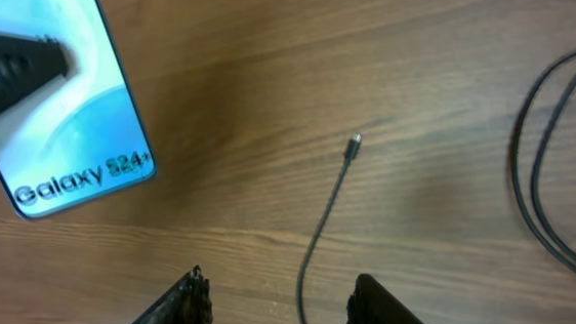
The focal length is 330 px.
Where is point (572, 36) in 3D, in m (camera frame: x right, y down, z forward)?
(0.234, -0.103, 0.274)

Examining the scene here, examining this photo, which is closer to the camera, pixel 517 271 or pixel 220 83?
pixel 517 271

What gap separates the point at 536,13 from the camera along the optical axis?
0.932ft

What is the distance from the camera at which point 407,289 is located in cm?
32.2

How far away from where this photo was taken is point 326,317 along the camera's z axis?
35.6cm

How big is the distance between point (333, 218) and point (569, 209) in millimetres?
202

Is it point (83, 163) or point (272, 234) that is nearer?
point (83, 163)

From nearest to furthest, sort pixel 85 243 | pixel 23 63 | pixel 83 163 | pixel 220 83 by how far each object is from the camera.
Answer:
pixel 23 63 → pixel 83 163 → pixel 220 83 → pixel 85 243

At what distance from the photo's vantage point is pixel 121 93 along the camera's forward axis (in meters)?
0.181

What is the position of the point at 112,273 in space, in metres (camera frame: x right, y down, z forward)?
(-0.268, 0.169, 0.499)

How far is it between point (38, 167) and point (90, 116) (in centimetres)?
3.8

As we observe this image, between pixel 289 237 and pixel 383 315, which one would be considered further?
pixel 289 237

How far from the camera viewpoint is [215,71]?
425mm

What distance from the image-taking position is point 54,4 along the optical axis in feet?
0.537

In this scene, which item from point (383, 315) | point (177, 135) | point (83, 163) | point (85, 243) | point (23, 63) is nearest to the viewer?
point (383, 315)

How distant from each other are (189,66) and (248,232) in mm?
233

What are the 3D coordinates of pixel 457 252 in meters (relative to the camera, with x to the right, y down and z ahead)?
(0.157, 0.084, 0.305)

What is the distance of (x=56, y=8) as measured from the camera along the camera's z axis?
16.4 cm

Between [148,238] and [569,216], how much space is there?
0.477 m

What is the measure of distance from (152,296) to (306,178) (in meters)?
0.289

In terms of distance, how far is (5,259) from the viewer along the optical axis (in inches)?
24.64

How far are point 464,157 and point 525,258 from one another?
0.099 meters

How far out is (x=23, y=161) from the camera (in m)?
0.170
